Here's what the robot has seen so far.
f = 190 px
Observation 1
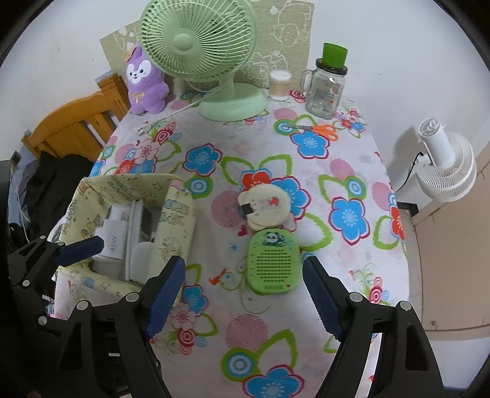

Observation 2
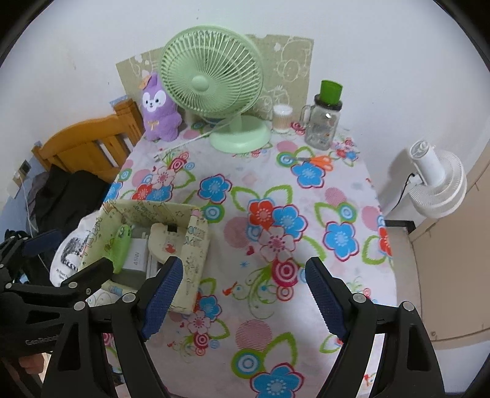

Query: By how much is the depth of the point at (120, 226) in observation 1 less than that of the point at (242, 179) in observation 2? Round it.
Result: 8 in.
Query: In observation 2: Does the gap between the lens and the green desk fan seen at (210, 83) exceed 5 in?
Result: Yes.
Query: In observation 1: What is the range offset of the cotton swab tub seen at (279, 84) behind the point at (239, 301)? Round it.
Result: 6 in.
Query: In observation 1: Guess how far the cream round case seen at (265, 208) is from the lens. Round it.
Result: 11 in.
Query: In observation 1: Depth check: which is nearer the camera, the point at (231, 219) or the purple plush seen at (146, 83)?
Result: The point at (231, 219).
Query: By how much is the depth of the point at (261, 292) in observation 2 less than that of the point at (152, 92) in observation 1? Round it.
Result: 4 in.
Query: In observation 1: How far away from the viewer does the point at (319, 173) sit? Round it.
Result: 13 in.
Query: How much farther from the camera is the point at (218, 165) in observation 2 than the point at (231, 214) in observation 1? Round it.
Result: 6 in.
